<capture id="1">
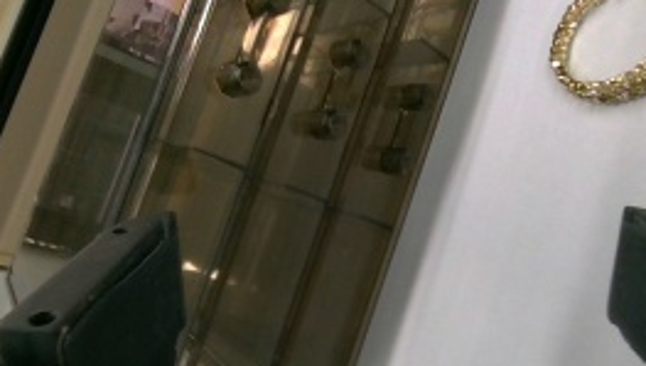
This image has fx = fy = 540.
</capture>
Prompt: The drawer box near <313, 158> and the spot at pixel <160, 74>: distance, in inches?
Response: 2.2 in

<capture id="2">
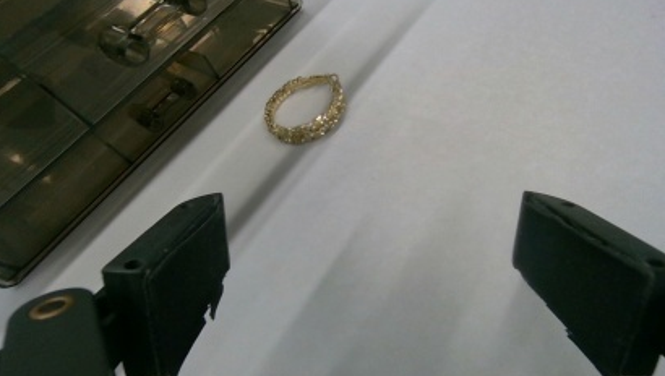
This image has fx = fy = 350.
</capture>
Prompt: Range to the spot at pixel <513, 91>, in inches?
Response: 6.5 in

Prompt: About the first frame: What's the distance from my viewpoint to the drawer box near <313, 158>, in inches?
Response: 7.2 in

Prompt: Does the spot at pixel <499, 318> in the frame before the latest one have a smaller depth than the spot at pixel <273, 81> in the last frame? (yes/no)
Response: yes

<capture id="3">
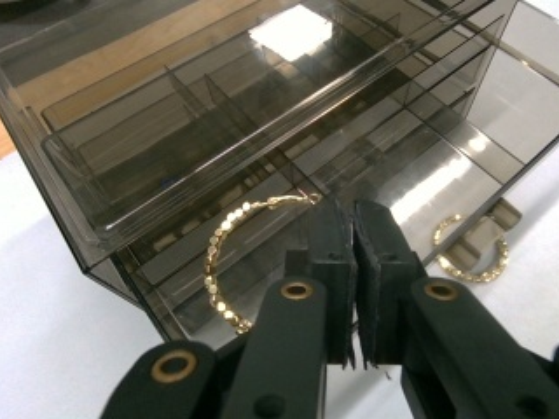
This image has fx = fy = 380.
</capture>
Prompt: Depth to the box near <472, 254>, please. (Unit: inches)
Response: 5.2 in

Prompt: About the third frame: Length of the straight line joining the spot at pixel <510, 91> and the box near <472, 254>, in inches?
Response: 8.3 in

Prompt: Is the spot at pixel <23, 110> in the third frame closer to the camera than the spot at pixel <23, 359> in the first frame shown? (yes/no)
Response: no

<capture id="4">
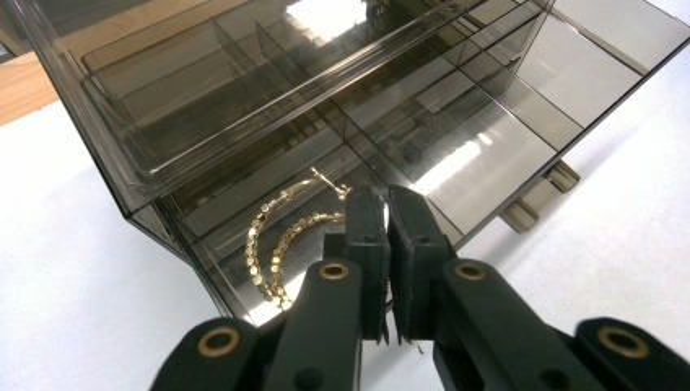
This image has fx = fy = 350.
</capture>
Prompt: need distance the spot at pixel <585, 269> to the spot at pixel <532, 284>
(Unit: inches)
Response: 1.3 in

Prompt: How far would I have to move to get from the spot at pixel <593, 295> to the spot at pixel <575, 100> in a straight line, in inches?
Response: 5.7 in

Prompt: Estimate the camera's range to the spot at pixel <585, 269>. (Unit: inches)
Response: 8.0 in

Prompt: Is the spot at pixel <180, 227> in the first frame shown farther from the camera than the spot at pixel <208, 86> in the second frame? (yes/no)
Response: no

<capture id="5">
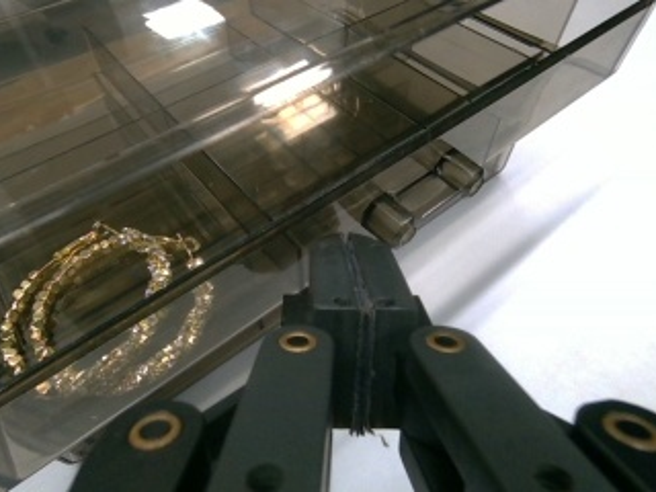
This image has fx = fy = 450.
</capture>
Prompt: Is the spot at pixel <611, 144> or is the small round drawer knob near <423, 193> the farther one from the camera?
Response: the spot at pixel <611, 144>

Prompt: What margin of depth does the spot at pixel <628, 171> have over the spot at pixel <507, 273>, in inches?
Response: 1.6 in

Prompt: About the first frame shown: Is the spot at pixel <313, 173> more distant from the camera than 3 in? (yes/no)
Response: yes

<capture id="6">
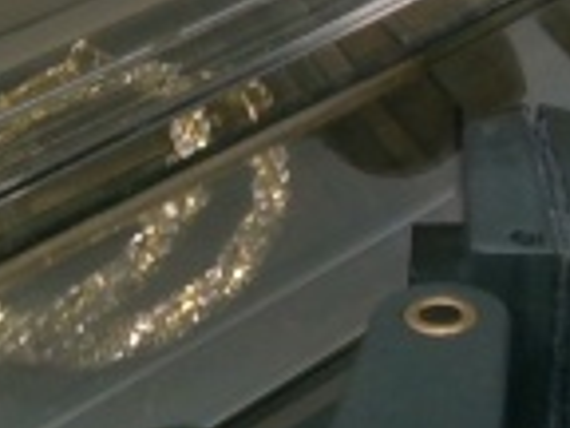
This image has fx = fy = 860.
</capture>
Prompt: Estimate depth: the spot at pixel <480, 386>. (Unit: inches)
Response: 2.5 in

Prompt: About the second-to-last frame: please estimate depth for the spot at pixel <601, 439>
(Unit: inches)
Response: 2.3 in

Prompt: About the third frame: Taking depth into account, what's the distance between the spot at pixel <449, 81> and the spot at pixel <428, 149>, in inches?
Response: 2.3 in

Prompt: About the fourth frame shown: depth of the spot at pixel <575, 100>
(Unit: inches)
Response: 10.2 in

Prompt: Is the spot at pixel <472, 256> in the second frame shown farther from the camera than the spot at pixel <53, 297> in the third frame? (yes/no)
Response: no

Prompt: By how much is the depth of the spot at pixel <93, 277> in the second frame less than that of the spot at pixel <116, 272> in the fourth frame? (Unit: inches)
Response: 1.3 in

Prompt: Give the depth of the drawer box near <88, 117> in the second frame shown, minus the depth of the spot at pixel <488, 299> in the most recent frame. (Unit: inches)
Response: 3.7 in

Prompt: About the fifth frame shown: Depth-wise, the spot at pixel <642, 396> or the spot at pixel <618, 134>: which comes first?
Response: the spot at pixel <642, 396>

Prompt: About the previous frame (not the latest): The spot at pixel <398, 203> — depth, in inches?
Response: 7.2 in

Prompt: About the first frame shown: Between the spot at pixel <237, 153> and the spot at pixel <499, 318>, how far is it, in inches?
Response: 3.8 in

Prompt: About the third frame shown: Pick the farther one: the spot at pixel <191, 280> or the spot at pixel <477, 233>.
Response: the spot at pixel <191, 280>

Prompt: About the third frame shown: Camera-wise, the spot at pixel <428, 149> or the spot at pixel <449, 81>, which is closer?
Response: the spot at pixel <449, 81>

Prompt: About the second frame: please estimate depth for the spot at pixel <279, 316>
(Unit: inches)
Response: 5.4 in

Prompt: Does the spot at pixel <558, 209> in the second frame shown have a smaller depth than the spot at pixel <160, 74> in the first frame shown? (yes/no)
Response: yes

